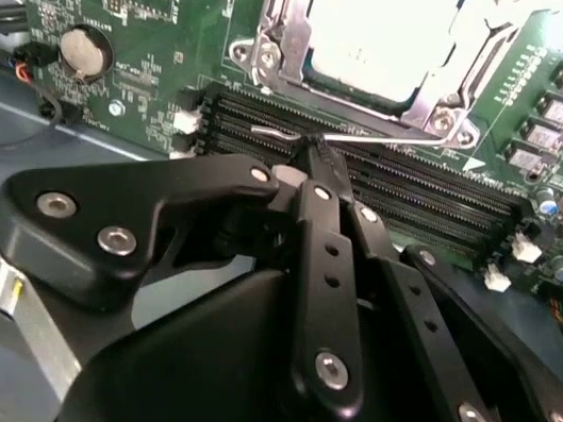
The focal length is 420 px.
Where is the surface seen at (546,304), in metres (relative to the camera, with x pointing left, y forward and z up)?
(-0.125, 0.198, -0.044)

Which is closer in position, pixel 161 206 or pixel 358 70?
pixel 161 206

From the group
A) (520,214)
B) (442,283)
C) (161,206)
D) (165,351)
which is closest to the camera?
(165,351)

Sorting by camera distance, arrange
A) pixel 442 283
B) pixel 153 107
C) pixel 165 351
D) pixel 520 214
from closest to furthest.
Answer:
pixel 165 351 < pixel 442 283 < pixel 520 214 < pixel 153 107

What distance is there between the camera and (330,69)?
153mm

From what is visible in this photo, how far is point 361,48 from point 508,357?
10.6cm

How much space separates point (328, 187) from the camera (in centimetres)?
12.7

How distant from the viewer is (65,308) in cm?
7.0

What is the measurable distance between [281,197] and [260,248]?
0.62 inches

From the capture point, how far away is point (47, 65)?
0.604 feet

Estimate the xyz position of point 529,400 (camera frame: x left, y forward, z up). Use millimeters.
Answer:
(-49, 83, -37)

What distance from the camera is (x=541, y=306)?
7.92 inches

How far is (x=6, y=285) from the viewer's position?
7.4 centimetres

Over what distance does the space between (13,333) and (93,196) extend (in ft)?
0.096

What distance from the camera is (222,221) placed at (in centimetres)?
10.9

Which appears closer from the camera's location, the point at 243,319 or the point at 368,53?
the point at 243,319

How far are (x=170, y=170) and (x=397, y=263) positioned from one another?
0.059 metres

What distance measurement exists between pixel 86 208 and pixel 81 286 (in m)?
0.015

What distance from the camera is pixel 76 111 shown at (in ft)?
0.668

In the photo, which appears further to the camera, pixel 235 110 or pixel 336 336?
pixel 235 110

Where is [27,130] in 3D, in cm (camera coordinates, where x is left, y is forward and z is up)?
(12.1, 19.8, 3.8)

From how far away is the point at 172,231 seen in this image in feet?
0.314

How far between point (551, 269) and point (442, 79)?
109 millimetres
